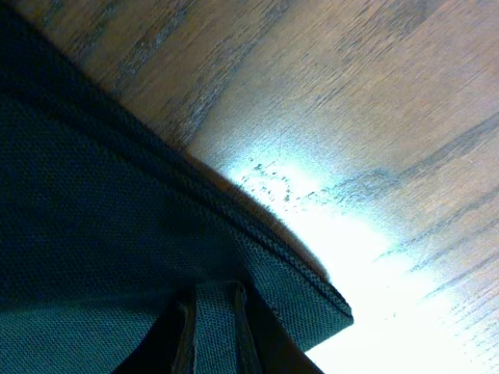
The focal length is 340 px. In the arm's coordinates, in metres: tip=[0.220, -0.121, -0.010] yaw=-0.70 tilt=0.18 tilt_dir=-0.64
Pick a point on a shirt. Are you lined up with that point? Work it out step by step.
Shirt: pixel (40, 208)
Going straight down, the gripper lands at: (212, 308)
Offset right in the image ≈ -0.040 m
Offset up in the image ≈ 0.035 m
Image right, in the arm's axes = (cos(yaw), sin(yaw)) = (cos(-0.70), sin(-0.70)) = (0.765, -0.644)
Image up, in the arm's axes = (-sin(yaw), cos(yaw)) = (0.644, 0.765)
Move = offset right · image right + offset up · image up = -0.040 · (0.765, -0.644) + 0.035 · (0.644, 0.765) = (-0.008, 0.053) m
Goal = tip + move = (0.220, -0.121) + (-0.008, 0.053) = (0.212, -0.068) m
Length of the move = √((-0.008)² + 0.053²) = 0.054 m
Lined up (within 0.02 m)? 0.054 ≥ 0.02, so no
